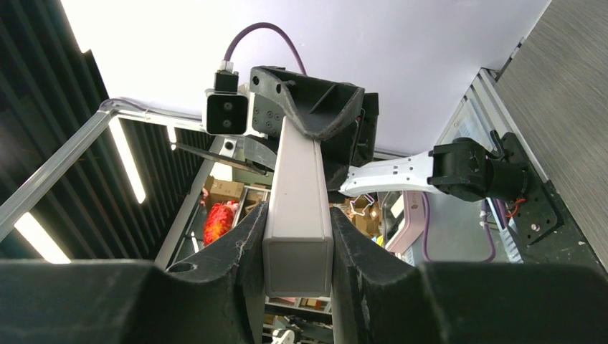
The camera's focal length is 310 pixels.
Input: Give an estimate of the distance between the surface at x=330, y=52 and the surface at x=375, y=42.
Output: ~10.1cm.
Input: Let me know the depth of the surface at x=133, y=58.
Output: ~76.3cm.
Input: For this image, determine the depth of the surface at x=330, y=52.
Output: ~70.2cm.
